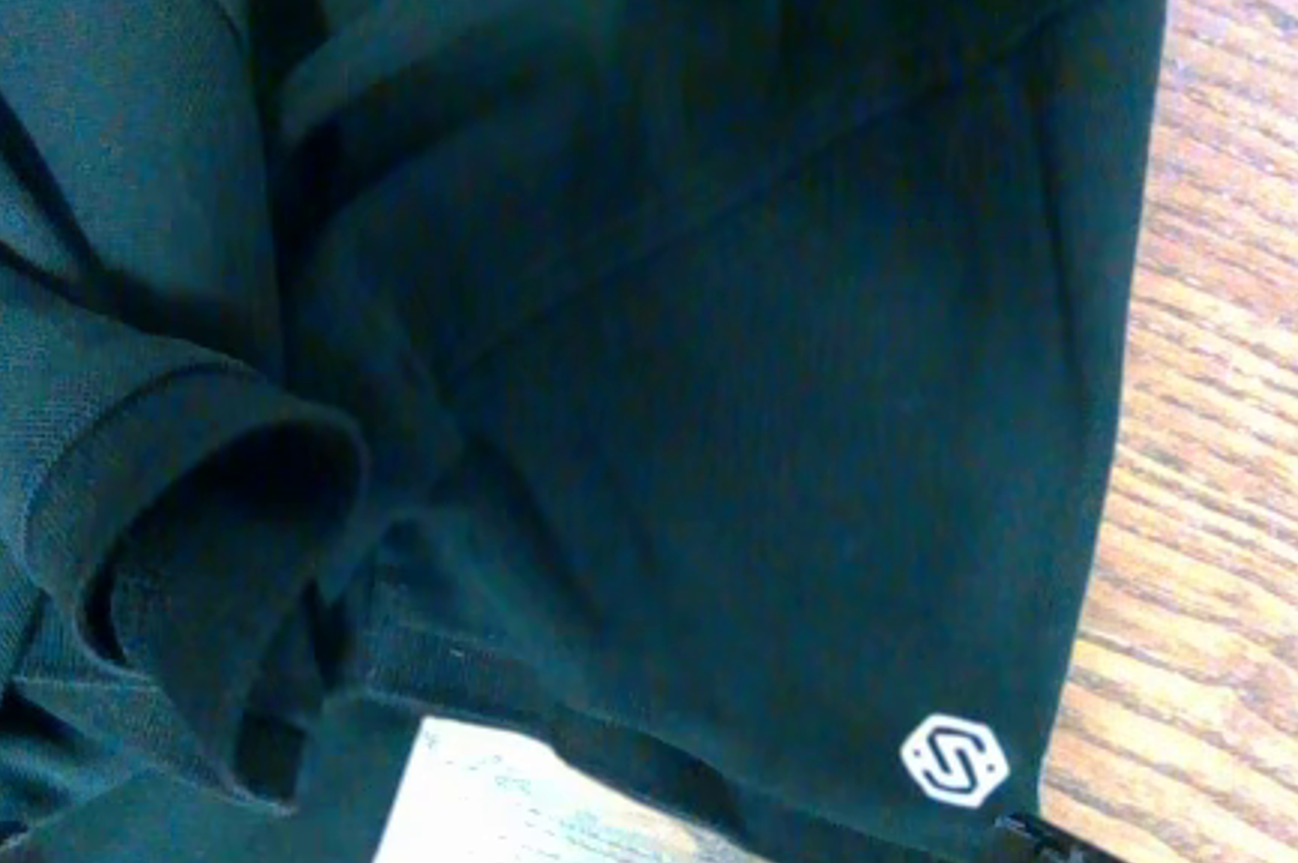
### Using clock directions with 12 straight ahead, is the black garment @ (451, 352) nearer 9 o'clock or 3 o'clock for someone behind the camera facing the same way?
9 o'clock

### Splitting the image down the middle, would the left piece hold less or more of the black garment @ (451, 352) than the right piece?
More

